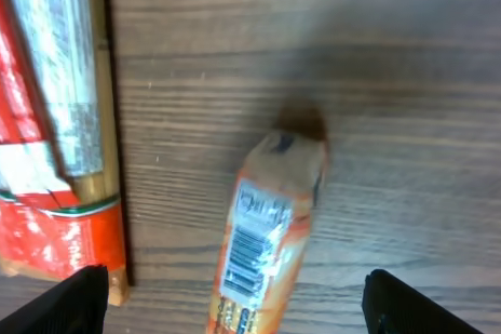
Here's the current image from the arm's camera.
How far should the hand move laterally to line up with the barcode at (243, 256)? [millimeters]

Right by 2 mm

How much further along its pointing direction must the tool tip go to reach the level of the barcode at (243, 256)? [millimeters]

20 mm

